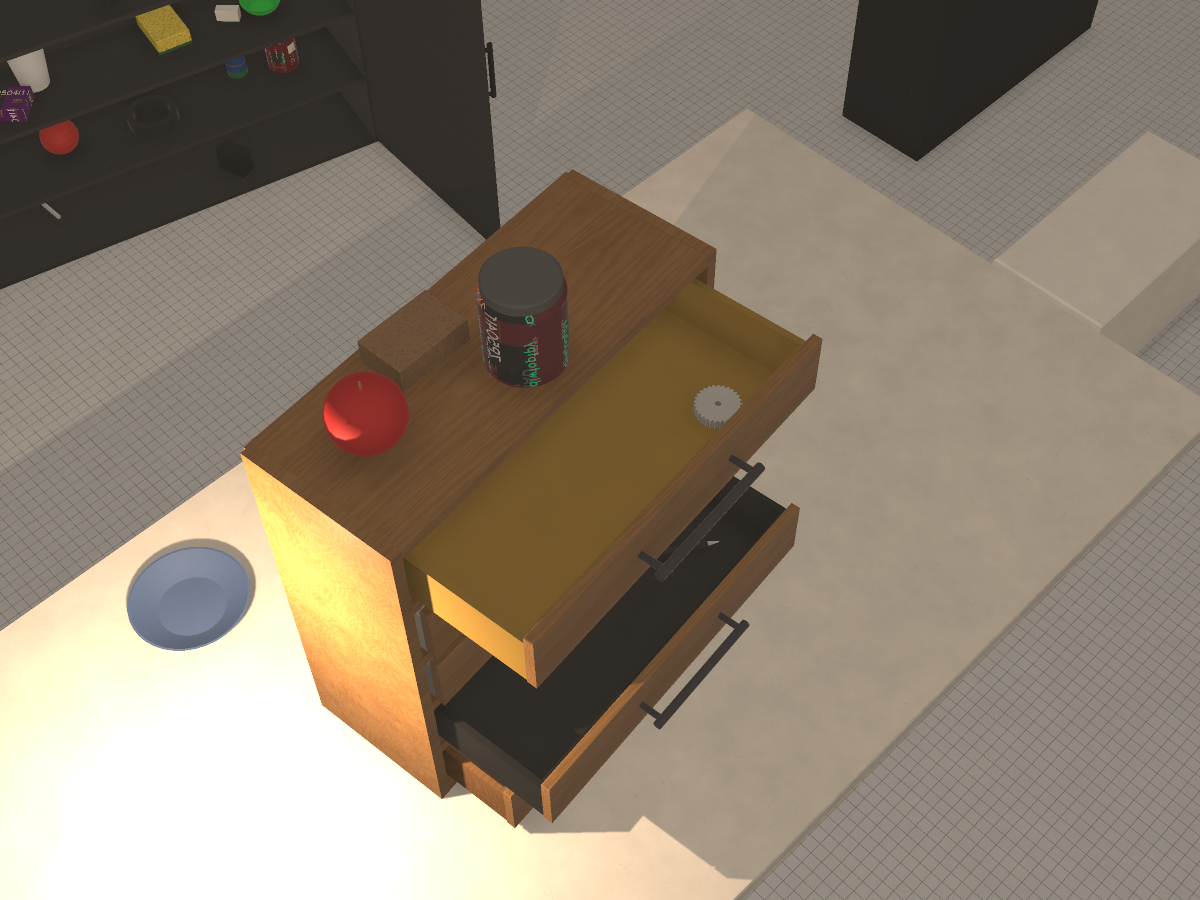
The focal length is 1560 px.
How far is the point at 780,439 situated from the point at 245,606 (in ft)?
2.483

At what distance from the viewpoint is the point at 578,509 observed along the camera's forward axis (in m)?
1.596

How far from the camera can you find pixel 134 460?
116.28 inches

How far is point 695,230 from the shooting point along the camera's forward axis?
2422mm

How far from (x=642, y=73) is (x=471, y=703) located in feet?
7.087

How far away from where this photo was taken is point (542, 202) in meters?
1.725

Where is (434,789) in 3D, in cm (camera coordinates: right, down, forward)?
(-19.6, 40.2, 185.2)

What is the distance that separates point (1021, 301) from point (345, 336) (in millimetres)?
1394

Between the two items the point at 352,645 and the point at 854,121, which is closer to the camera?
the point at 352,645

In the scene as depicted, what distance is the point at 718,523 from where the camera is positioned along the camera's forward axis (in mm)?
1949

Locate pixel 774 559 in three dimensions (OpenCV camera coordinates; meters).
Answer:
(0.211, 0.132, 1.891)

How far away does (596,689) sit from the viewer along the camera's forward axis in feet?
5.944

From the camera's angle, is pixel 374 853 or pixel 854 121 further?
pixel 854 121

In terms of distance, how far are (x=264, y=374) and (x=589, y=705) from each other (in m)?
1.499

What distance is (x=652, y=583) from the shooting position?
1898 mm

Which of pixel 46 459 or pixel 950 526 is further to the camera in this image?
pixel 46 459

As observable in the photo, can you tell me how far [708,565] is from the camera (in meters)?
1.912

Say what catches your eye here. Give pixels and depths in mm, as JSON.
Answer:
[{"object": "plate", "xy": [188, 598], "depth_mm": 2026}, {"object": "jar", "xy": [523, 317], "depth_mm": 1483}]
